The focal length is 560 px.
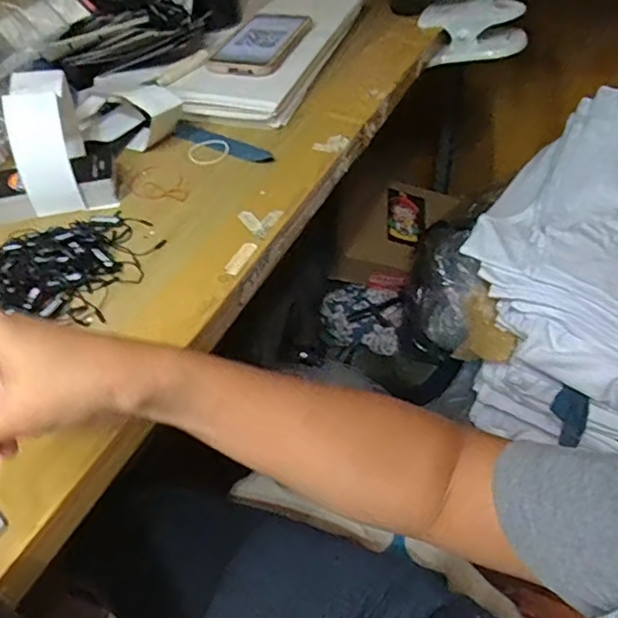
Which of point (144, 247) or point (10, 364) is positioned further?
point (144, 247)

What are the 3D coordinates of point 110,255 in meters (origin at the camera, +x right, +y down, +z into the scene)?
(-0.158, -0.043, 0.439)

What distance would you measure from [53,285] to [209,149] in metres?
0.219

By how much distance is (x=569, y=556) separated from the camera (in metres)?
0.258

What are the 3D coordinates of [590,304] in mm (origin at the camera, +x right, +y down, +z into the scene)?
(355, -6, 709)

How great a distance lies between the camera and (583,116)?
2.830 ft

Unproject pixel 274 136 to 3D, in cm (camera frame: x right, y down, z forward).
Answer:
(-3.5, -17.3, 55.9)

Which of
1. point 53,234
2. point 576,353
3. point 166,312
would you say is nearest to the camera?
point 166,312

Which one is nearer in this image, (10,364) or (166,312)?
(10,364)

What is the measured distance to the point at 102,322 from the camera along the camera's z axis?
394 mm

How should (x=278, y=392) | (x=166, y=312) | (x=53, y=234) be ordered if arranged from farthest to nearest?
(x=53, y=234), (x=166, y=312), (x=278, y=392)

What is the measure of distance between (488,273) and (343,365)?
1.002 feet

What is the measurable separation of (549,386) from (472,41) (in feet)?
1.552

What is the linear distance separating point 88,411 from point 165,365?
3.9 centimetres

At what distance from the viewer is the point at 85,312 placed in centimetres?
40.1

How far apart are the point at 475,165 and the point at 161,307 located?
959 mm

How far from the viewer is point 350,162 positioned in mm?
560

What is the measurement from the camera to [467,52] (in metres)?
0.746

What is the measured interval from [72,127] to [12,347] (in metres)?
0.352

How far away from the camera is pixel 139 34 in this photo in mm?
600

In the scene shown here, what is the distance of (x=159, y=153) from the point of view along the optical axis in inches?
21.52

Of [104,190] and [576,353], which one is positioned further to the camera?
[576,353]

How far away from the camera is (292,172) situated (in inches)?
20.20
